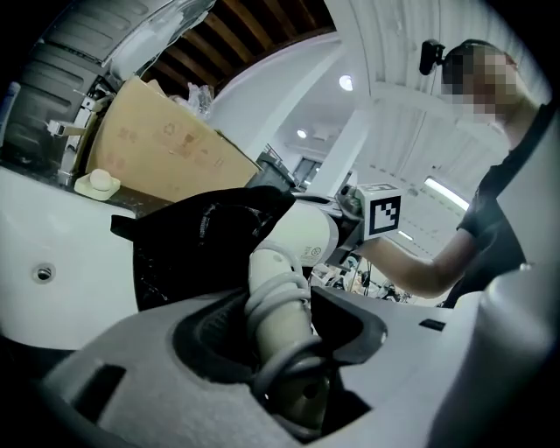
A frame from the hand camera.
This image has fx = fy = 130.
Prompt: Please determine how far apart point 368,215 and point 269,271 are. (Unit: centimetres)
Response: 15.1 cm

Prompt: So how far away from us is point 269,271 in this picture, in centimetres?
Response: 10.2 cm

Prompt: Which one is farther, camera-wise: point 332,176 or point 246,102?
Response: Point 332,176

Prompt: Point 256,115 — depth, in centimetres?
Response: 72.7 cm

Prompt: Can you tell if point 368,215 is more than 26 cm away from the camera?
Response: No

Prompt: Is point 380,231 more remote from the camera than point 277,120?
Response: No

